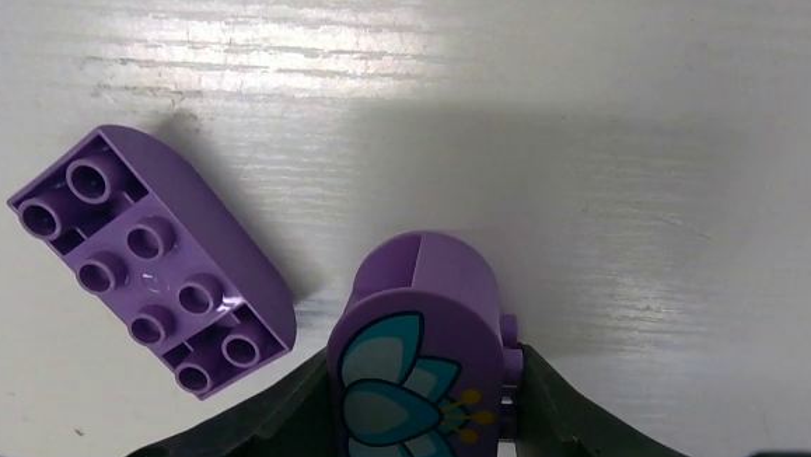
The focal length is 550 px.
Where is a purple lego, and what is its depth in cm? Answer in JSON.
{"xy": [150, 241], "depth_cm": 11.9}
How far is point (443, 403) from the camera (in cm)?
11.9
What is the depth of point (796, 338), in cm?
14.3
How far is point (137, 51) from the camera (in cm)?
12.0
